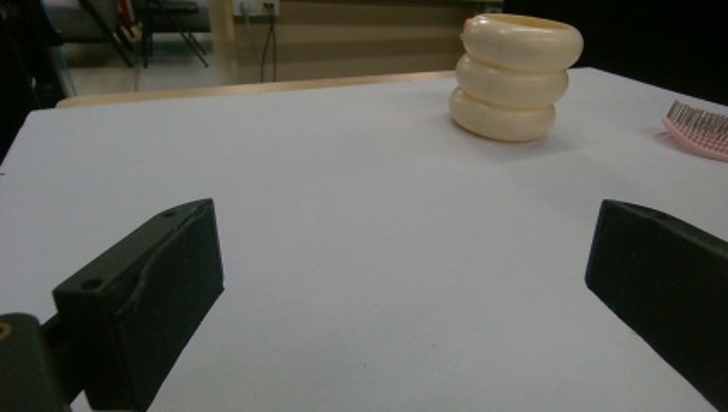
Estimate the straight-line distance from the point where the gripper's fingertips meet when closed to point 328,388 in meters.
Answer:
0.079

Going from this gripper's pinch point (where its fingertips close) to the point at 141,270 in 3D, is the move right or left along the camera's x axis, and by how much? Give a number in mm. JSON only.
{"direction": "left", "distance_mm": 47}

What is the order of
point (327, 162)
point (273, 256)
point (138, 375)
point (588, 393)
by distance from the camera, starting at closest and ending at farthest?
point (138, 375) < point (588, 393) < point (273, 256) < point (327, 162)

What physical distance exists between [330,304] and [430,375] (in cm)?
5.5

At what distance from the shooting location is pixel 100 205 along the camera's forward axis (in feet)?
0.747

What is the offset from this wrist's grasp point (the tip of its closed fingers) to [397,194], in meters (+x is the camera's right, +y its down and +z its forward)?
(0.014, -0.010, 0.153)

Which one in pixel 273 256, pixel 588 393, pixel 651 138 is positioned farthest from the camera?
pixel 651 138

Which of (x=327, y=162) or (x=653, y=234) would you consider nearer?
(x=653, y=234)

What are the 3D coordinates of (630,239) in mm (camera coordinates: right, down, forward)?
(62, 8, 85)

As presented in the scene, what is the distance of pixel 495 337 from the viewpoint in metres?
0.169

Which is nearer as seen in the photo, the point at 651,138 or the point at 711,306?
the point at 711,306

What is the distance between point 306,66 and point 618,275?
1657mm

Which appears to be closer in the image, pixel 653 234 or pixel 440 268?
pixel 653 234

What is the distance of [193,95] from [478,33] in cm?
32.3

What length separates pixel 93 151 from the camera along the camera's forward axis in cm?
28.2

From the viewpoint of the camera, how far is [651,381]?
0.156m

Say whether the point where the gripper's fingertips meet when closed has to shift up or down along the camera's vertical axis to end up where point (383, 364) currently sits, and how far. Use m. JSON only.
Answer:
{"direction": "down", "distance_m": 0.064}

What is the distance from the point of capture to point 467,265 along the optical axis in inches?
8.20

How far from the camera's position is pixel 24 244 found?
0.639 feet

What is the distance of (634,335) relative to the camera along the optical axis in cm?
17.6

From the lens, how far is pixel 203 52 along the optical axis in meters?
3.151

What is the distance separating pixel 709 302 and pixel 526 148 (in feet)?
0.988

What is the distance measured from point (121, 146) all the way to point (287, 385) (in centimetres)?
24.9

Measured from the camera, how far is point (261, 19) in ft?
4.677

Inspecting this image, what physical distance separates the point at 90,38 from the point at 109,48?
54.3cm

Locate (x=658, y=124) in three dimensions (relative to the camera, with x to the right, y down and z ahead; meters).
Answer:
(0.346, -0.096, 0.434)

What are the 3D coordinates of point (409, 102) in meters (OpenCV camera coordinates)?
(0.053, -0.121, 0.432)
